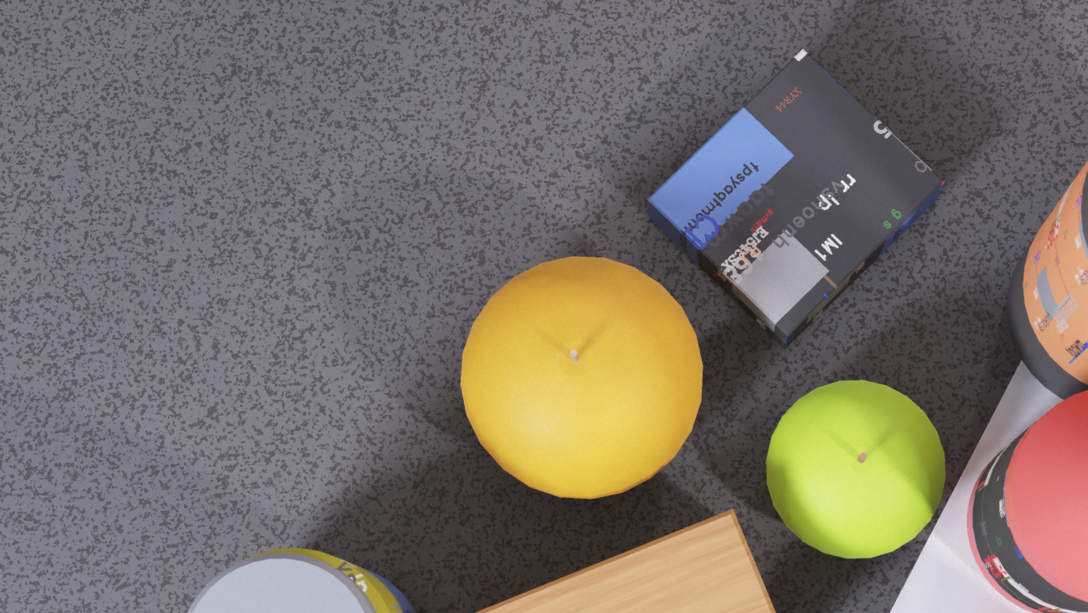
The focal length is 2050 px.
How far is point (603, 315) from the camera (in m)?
0.680
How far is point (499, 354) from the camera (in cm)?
68.5
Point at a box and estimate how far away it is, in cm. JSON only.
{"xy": [794, 198], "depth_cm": 73.0}
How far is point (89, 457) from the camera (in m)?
0.762
